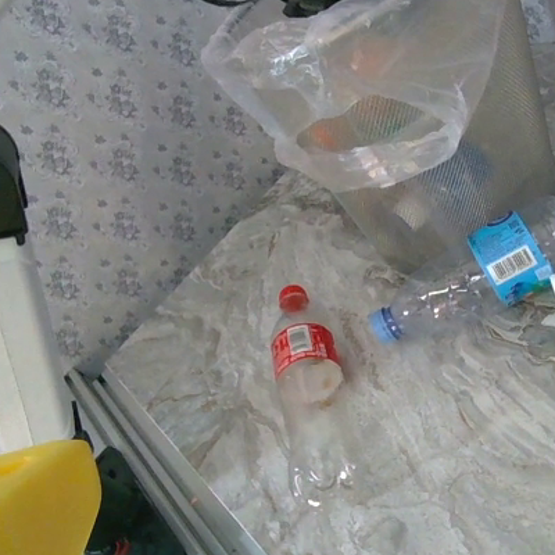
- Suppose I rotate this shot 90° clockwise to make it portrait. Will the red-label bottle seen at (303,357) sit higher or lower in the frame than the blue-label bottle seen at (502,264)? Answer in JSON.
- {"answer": "higher"}
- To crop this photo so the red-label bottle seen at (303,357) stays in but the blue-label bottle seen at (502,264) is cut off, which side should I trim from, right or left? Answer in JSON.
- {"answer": "right"}
